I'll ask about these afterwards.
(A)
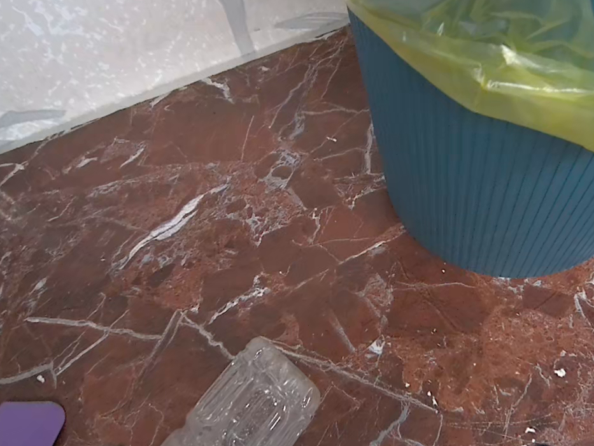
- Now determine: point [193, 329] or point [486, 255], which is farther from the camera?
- point [193, 329]
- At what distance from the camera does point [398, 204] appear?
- about 34.4 centimeters
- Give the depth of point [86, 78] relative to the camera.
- about 53.8 centimeters
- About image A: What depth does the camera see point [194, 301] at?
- about 36.9 centimeters
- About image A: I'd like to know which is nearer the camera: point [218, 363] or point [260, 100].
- point [218, 363]
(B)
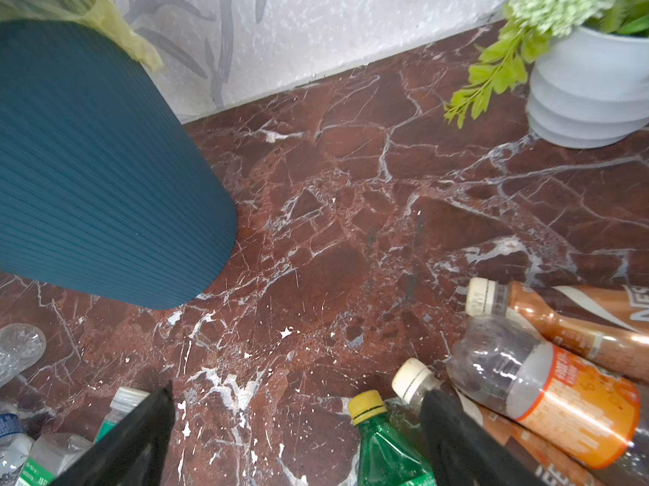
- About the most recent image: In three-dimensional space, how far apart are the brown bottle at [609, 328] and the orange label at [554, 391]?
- about 5.8 centimeters
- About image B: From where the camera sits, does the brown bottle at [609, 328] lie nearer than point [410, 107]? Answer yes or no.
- yes
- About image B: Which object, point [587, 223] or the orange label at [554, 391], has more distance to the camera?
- point [587, 223]
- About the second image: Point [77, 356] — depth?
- about 34.6 centimeters
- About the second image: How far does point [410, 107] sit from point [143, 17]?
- about 43.6 centimeters
